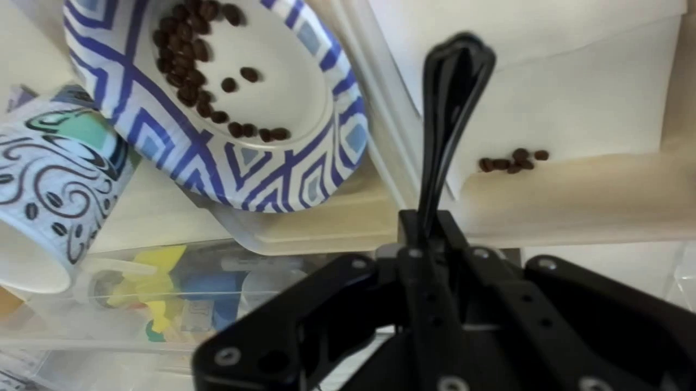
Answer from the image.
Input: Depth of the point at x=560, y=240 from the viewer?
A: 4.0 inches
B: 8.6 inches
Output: B: 8.6 inches
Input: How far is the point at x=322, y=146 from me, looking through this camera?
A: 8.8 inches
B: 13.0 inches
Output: A: 8.8 inches
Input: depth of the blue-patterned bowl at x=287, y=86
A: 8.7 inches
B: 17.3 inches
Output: A: 8.7 inches
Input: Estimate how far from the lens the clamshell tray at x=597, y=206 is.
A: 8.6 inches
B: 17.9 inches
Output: A: 8.6 inches
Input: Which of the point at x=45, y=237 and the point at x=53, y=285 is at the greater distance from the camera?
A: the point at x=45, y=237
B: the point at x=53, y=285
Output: B: the point at x=53, y=285
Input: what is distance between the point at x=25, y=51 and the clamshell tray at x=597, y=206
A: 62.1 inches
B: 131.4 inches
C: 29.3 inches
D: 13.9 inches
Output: D: 13.9 inches
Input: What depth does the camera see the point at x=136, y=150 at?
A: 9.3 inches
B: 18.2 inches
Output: A: 9.3 inches
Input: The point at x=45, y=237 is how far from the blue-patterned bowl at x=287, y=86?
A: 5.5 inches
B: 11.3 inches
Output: A: 5.5 inches
